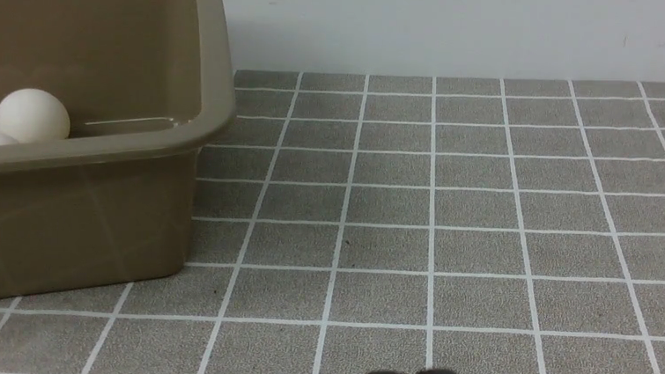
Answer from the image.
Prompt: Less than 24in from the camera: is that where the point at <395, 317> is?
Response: Yes

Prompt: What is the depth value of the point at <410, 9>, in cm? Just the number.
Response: 55.5

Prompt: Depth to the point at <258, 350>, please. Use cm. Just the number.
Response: 35.7

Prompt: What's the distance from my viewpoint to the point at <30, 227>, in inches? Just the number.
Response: 13.6

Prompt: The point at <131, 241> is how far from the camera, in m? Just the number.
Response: 0.372

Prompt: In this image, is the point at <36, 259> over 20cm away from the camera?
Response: Yes

